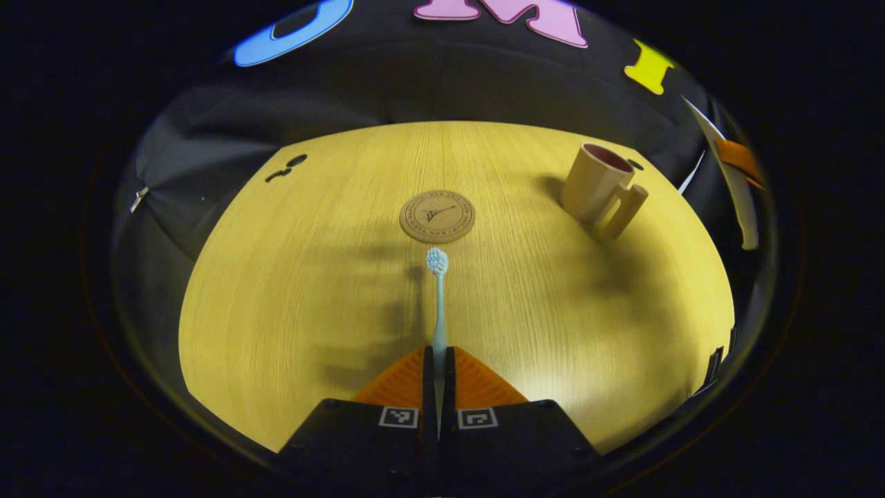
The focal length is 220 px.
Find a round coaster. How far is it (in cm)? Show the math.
Pixel: (438, 215)
Edge pixels: (399, 216), (474, 216)
Apparent size = 474 - 399 = 75 px
Real size ≈ 8.8 cm
Distance from the camera = focal length * real size / apparent size = 220 * 8.8 / 75 = 25.8 cm
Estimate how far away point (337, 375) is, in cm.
15.2
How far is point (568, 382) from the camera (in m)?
0.140
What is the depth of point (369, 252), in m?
0.228
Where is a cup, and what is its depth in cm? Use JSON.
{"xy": [600, 173], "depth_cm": 18.9}
